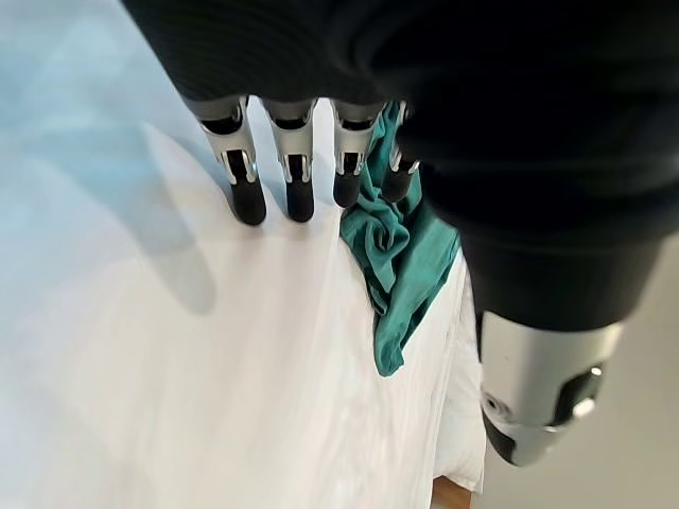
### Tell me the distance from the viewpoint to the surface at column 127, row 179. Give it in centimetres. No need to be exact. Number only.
10

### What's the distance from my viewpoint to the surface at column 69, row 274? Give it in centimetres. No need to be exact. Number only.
9

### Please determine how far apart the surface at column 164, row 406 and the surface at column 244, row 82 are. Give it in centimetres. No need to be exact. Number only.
11

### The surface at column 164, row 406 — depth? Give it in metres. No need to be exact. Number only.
0.11

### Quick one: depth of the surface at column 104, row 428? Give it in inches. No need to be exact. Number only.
4

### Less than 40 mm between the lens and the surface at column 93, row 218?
nope

